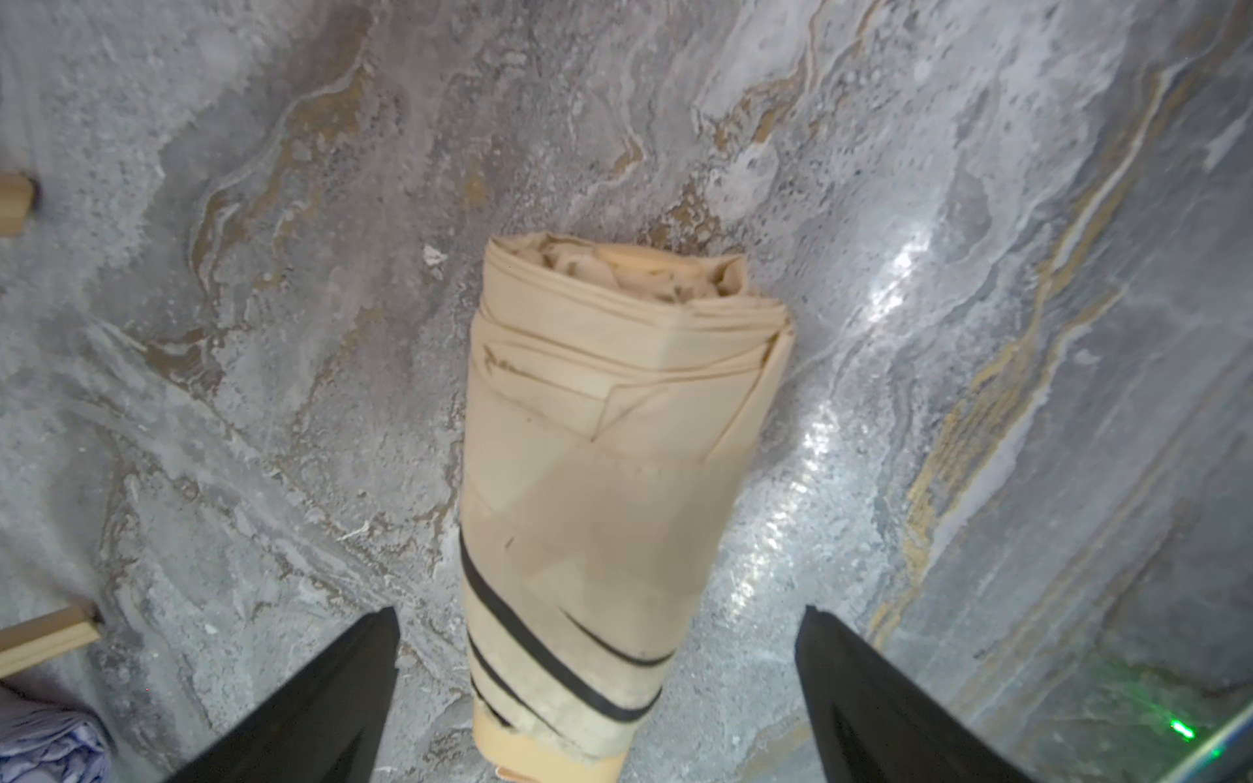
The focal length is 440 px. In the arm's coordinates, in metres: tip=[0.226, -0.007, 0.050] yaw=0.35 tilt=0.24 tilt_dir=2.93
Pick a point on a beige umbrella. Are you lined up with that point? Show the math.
Beige umbrella: at (633, 346)
Going straight down, the gripper lands at: (606, 625)
Gap right in the picture: about 0.004 m
Gap up in the picture: about 0.060 m
Picture right, in the arm's axes = (cos(yaw), sin(yaw)) = (cos(0.35), sin(0.35)) = (0.939, 0.343)
Picture up, in the arm's axes = (-sin(yaw), cos(yaw)) = (-0.343, 0.939)
Move = gap right * picture right + gap up * picture up = 0.004 * (0.939, 0.343) + 0.060 * (-0.343, 0.939) = (-0.017, 0.058) m
Goal = tip + move = (0.226, -0.007) + (-0.017, 0.058) = (0.209, 0.051) m
Distance to move = sqrt((-0.017)^2 + 0.058^2) = 0.060 m
Lined up (within 0.02 m)? 0.060 >= 0.02, so no
